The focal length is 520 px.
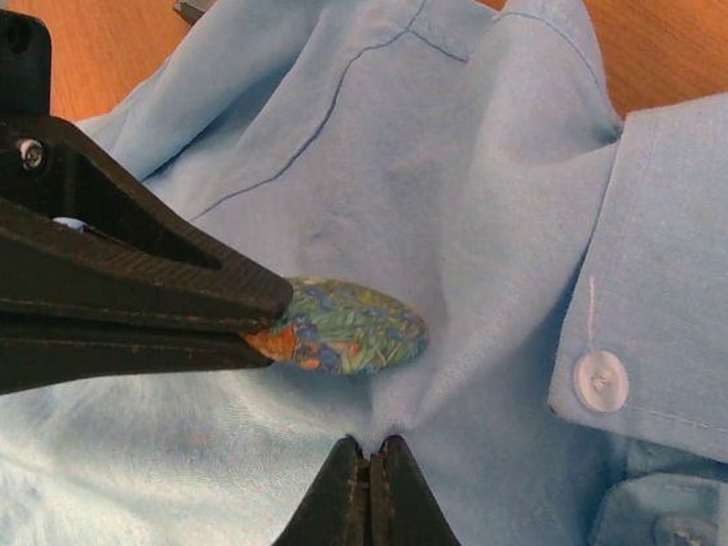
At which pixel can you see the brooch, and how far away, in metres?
[352, 326], 0.097 metres

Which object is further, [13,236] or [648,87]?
[648,87]

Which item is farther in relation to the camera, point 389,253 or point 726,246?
point 389,253

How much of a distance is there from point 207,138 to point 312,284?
156mm

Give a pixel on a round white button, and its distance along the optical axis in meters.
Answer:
(599, 380), 0.097 meters

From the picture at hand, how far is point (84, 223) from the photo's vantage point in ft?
0.404

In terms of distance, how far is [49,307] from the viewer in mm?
85

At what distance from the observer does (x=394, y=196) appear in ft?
0.561

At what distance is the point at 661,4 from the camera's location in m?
0.182

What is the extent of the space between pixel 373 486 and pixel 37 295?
2.45 inches

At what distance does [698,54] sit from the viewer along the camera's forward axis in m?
0.170

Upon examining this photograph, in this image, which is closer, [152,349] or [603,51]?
[152,349]

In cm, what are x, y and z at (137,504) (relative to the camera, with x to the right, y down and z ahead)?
(-7.5, 7.6, 16.7)

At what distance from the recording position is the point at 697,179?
4.18 inches

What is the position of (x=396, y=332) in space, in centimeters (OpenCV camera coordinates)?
(0.6, 1.1, 9.8)

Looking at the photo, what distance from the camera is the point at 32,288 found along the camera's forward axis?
8.3 cm

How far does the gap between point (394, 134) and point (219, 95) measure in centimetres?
8.7

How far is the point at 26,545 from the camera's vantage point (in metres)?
0.202
